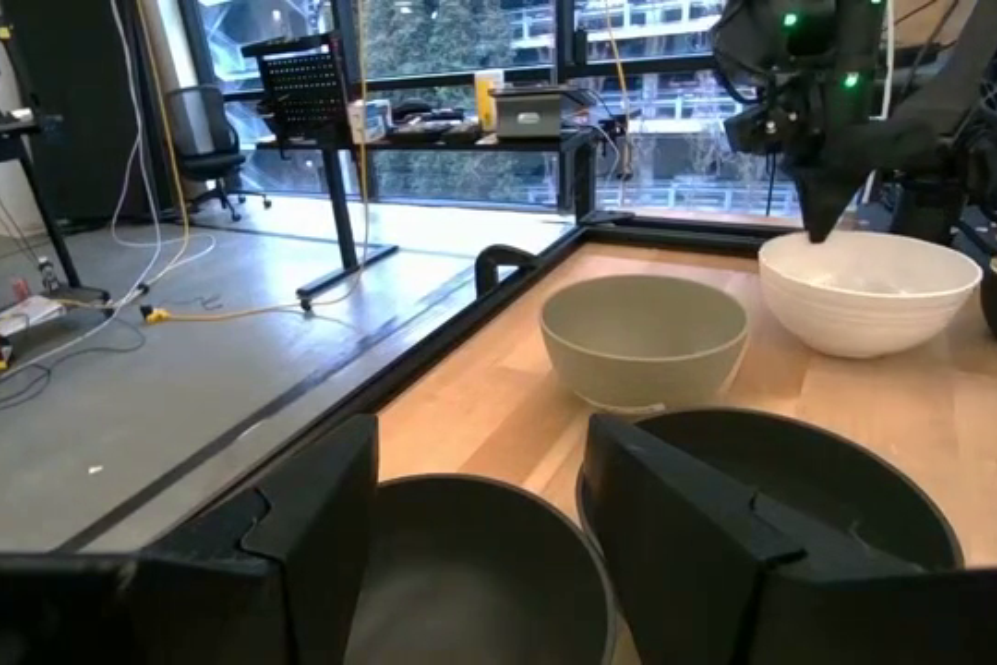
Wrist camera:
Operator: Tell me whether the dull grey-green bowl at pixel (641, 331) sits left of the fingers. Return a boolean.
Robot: False
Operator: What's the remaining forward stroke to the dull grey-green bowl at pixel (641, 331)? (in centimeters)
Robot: That'd be 38.4 cm.
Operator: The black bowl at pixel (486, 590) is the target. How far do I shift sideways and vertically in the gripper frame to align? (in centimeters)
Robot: Move the gripper 1.6 cm to the right and 16.3 cm down.
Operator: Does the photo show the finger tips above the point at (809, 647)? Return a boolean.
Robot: True.
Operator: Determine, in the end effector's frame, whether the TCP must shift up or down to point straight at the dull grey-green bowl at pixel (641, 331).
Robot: Shift down.
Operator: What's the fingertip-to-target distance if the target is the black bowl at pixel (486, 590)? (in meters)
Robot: The gap is 0.214 m.
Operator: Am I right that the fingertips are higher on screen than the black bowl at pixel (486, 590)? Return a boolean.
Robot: True.
